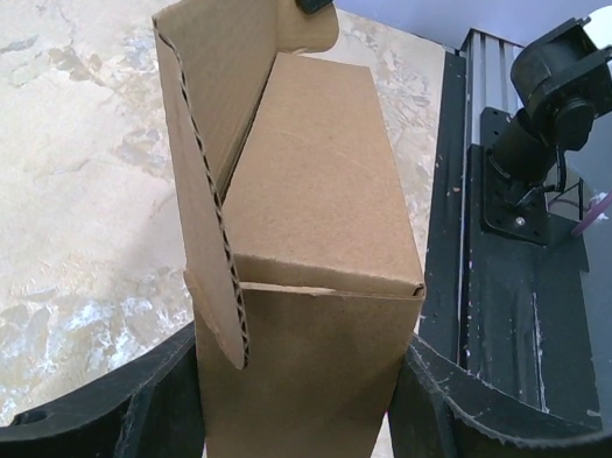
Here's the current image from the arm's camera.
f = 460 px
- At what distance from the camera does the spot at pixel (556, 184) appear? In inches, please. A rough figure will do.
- about 19 inches
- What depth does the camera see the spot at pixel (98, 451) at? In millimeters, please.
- about 66 millimeters
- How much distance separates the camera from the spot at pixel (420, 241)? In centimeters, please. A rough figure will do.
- about 42 centimeters
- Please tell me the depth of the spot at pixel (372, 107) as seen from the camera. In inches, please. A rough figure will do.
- about 7 inches
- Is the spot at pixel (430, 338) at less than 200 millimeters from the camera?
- no
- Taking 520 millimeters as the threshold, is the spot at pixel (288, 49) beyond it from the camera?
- no
